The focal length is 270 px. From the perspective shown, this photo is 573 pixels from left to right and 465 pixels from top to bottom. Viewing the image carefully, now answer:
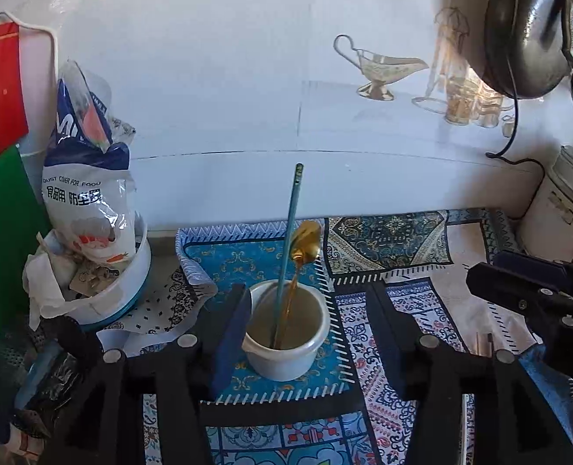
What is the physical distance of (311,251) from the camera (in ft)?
0.889

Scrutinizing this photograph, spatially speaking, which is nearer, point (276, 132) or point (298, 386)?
point (298, 386)

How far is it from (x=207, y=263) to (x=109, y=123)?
27.1 cm

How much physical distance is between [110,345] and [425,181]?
1.677 feet

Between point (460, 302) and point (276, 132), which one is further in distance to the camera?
point (460, 302)

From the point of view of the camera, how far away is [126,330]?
26.2 cm

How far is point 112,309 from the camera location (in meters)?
0.248

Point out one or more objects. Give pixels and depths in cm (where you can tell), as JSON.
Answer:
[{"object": "white tiled wall", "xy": [222, 72], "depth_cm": 26.5}, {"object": "blue chopstick", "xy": [288, 238], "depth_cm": 27.2}, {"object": "dark wok", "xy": [523, 33]}, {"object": "white cup", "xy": [285, 334], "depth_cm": 27.8}, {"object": "white bag", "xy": [91, 185], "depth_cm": 22.1}]

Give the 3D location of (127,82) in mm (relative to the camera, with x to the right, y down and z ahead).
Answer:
(-202, -180, 250)

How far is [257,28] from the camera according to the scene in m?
0.234

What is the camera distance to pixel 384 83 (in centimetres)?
28.8

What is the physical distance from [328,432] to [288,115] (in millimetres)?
377

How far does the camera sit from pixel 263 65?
26.6 cm

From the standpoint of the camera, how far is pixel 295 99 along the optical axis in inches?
11.71

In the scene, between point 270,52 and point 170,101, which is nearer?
point 270,52

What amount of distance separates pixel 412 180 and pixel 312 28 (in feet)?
0.913

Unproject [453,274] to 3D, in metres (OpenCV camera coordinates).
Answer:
(0.293, 0.078, 0.404)

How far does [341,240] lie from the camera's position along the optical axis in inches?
17.06
